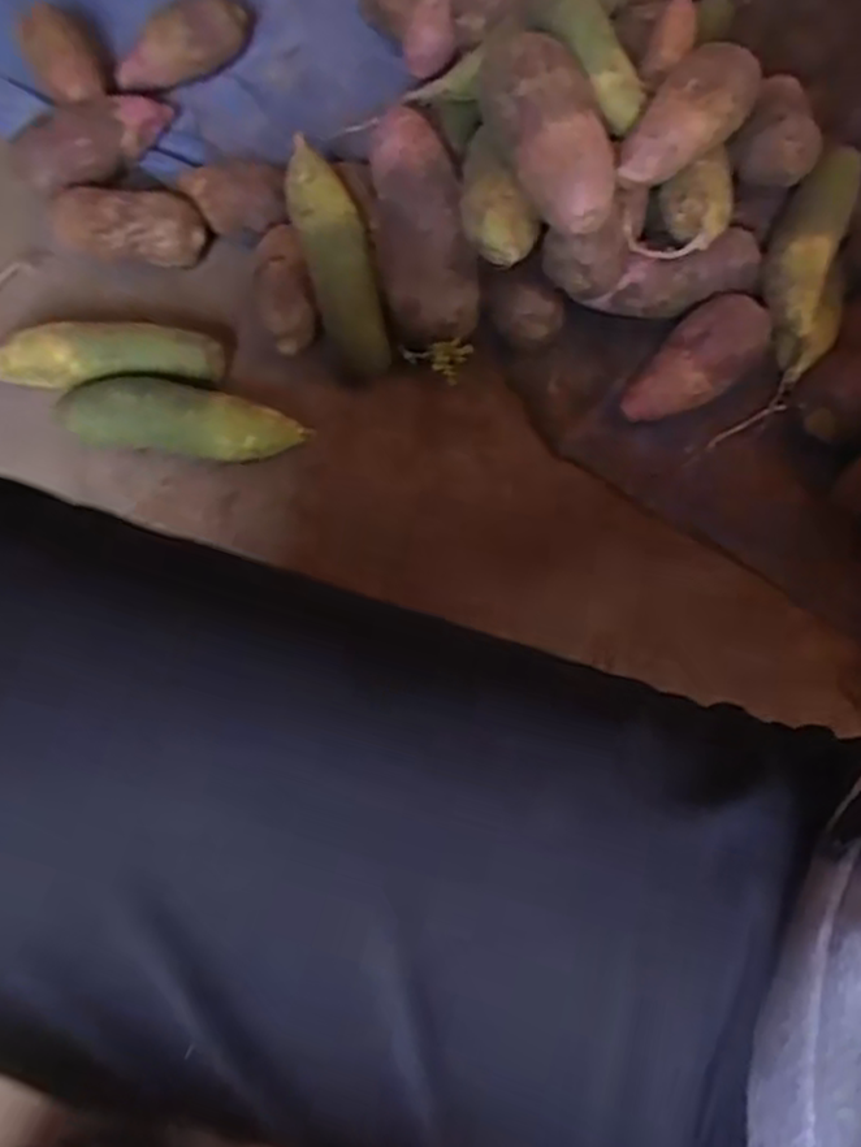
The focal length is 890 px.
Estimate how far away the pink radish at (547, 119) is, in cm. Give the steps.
Endpoints: (511, 30), (588, 233)
True span ≈ 16.9 cm
Span in pixels = sqrt((588 - 511)^2 + (233 - 30)^2) = 217 px
Depth = focal length * true span / span in pixels = 890 * 16.9 / 217 = 69.3 cm
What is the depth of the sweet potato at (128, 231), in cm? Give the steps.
Endpoints: (49, 221), (207, 230)
True span ≈ 14.5 cm
Span in pixels = sqrt((207 - 49)^2 + (230 - 221)^2) = 158 px
Depth = focal length * true span / span in pixels = 890 * 14.5 / 158 = 81.7 cm
